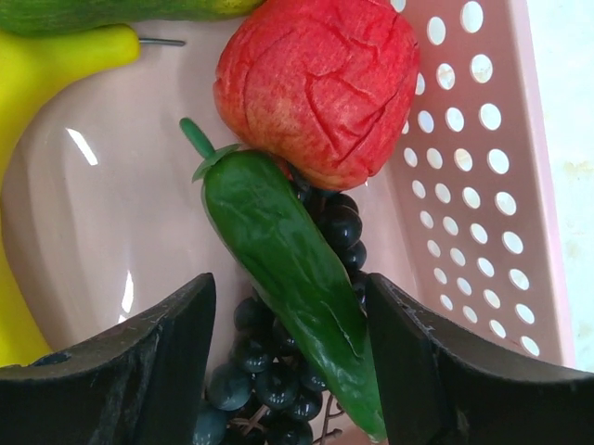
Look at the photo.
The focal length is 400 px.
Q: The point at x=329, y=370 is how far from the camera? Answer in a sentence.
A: Looking through the camera, the point at x=329, y=370 is about 13.4 centimetres away.
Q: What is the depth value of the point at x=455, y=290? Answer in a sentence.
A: The point at x=455, y=290 has a depth from the camera of 18.2 centimetres.
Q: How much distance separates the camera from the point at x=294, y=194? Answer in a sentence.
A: In camera coordinates, the point at x=294, y=194 has a depth of 13.3 centimetres.
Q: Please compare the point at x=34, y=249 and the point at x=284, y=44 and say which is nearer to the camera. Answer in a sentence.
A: From the camera's viewpoint, the closer of the point at x=34, y=249 and the point at x=284, y=44 is the point at x=284, y=44.
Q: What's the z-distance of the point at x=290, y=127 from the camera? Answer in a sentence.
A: Relative to the camera, the point at x=290, y=127 sits at a depth of 11.6 centimetres.
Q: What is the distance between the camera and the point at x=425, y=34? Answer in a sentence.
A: The point at x=425, y=34 has a depth from the camera of 13.5 centimetres.
